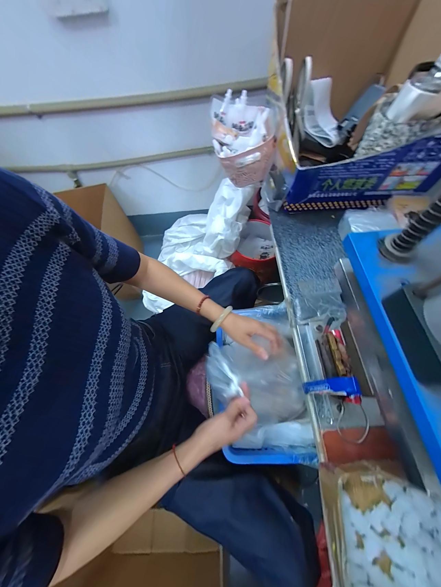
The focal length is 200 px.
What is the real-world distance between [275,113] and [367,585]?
0.886 meters

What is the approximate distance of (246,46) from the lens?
748mm

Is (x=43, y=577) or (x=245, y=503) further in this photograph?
(x=245, y=503)

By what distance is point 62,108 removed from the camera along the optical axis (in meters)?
0.839

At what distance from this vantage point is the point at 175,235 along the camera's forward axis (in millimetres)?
1289

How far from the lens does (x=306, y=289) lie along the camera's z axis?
452mm

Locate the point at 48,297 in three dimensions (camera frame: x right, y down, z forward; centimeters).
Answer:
(-17.3, 0.4, 20.0)

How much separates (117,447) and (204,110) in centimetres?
106.4

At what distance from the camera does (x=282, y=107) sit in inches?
18.49

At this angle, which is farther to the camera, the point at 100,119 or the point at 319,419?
the point at 100,119

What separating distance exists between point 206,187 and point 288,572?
53.49 inches

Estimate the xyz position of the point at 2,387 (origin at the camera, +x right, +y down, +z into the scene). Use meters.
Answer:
(-0.170, 0.074, 0.155)

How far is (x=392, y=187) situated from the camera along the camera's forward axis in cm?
48.3

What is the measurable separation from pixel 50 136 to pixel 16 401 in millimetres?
1225

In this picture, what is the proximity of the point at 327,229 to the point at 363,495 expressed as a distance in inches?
20.45

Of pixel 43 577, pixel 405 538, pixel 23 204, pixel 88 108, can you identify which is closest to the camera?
pixel 23 204

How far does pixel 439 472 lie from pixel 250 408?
0.278 metres

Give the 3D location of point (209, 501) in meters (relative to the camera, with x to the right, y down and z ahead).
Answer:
(-0.022, 0.422, 0.403)

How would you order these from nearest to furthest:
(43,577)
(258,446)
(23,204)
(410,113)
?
(23,204), (43,577), (410,113), (258,446)

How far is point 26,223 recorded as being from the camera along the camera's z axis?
197 mm

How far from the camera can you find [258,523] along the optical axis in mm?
395

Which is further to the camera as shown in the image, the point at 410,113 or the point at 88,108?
the point at 88,108

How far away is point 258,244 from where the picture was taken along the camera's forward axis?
3.496ft
